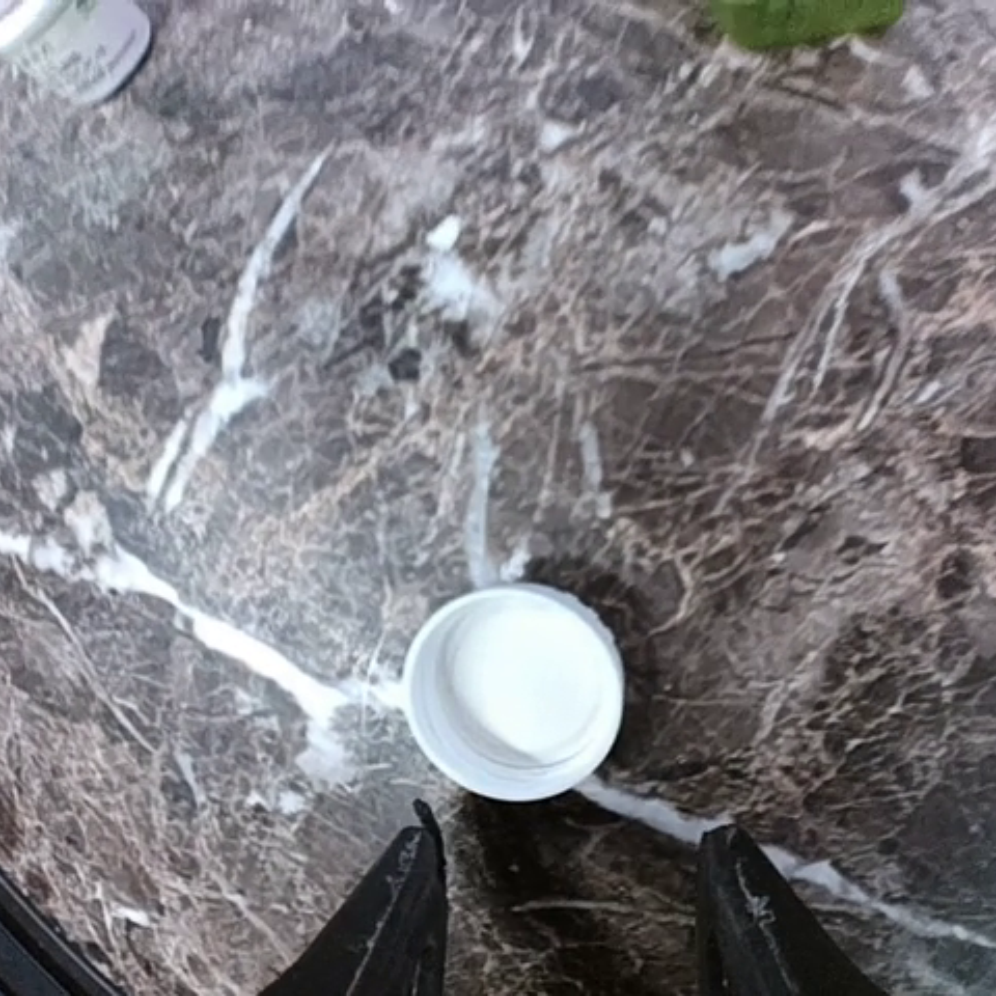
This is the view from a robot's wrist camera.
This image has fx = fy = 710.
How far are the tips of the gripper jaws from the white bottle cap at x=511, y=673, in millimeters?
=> 29
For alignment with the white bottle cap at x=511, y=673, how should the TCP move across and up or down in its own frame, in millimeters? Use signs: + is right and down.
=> -8, -24
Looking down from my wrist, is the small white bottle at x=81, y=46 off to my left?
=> yes
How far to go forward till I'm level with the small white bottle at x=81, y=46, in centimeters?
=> 7.5
